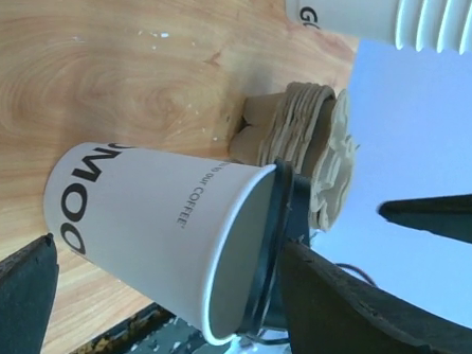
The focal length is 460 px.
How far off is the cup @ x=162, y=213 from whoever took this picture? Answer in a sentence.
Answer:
The cup @ x=162, y=213 is at a depth of 7.9 inches.
